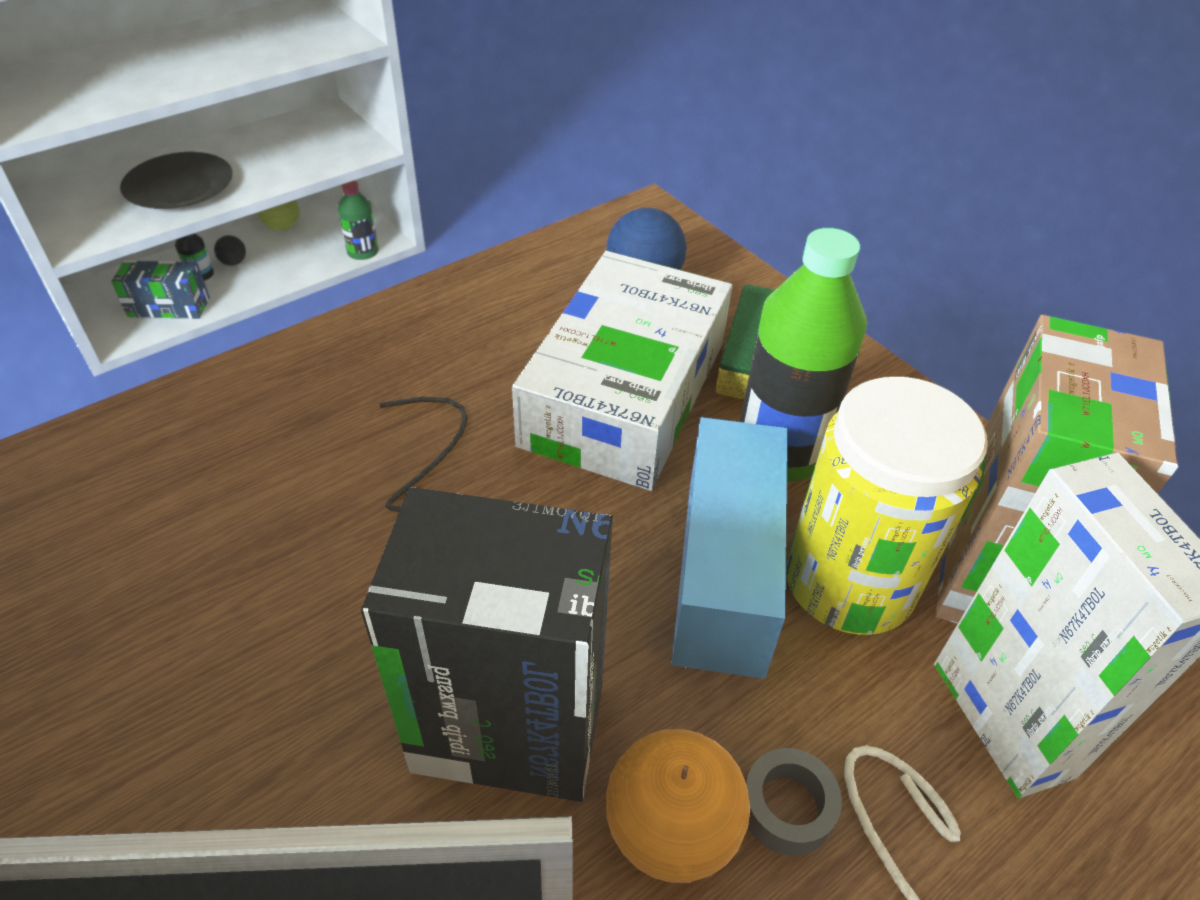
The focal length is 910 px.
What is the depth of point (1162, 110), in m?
2.31
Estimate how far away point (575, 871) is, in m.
0.46
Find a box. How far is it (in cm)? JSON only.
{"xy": [621, 369], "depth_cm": 61.8}
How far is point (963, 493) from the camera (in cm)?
46.5
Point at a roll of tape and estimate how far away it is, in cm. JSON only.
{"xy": [810, 778], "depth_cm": 48.0}
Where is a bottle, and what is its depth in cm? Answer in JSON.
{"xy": [807, 349], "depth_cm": 54.6}
